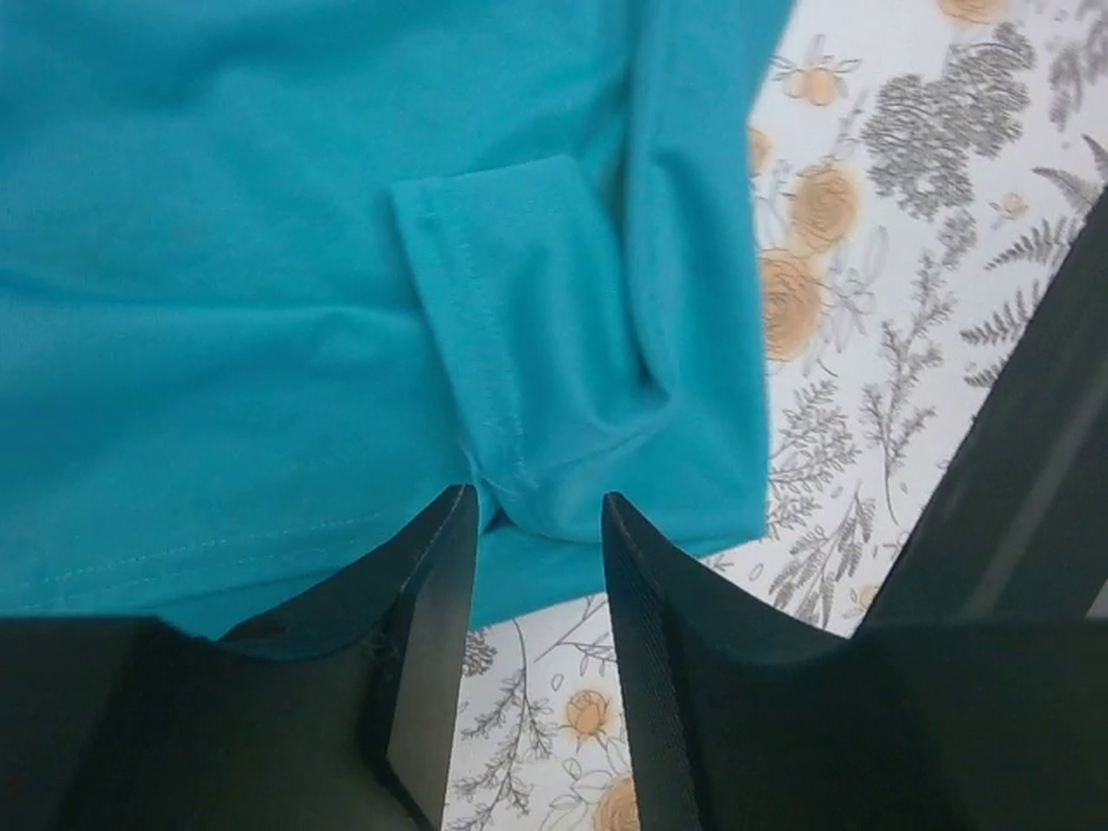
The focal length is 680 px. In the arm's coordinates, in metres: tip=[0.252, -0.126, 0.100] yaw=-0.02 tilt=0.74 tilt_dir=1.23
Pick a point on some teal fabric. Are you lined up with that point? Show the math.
Teal fabric: pixel (348, 258)
Where the gripper would land, going straight down: (481, 446)
Offset right in the image ~ -0.036 m
Offset up in the image ~ 0.055 m
Image right, in the arm's axes = (cos(yaw), sin(yaw)) = (cos(-0.02), sin(-0.02)) = (1.000, -0.020)
Image up, in the arm's axes = (-sin(yaw), cos(yaw)) = (0.020, 1.000)
Move = offset right * image right + offset up * image up = -0.036 * (1.000, -0.020) + 0.055 * (0.020, 1.000) = (-0.035, 0.056) m
Goal = tip + move = (0.252, -0.126) + (-0.035, 0.056) = (0.217, -0.070) m
Length of the move = sqrt((-0.035)**2 + 0.056**2) = 0.066 m
Lined up (within 0.02 m)? 0.066 >= 0.02, so no
